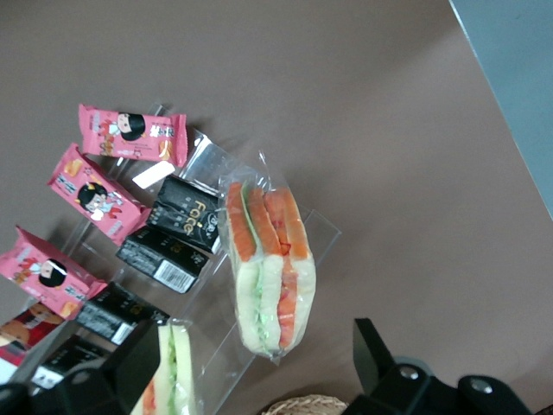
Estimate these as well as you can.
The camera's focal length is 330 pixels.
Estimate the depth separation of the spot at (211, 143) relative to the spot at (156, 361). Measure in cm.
~29.2 cm
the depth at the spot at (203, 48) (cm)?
~41.5 cm
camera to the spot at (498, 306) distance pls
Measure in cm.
~46.8 cm
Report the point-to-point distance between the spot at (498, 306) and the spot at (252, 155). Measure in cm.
~40.5 cm
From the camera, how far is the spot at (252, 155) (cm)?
~43.0 cm
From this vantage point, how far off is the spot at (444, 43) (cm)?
~42.4 cm
